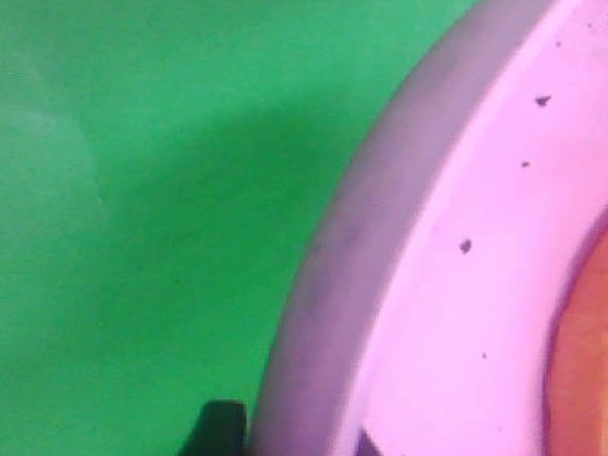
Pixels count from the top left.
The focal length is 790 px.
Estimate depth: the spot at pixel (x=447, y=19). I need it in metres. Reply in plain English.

0.351 m.

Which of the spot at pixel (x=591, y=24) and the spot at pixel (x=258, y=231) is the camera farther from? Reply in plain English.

The spot at pixel (x=258, y=231) lies farther out.

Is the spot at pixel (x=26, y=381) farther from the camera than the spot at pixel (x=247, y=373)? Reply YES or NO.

NO.

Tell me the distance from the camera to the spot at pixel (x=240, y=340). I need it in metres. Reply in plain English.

The camera is 0.301 m from the spot at pixel (x=240, y=340).

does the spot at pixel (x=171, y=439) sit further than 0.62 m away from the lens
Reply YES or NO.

NO.

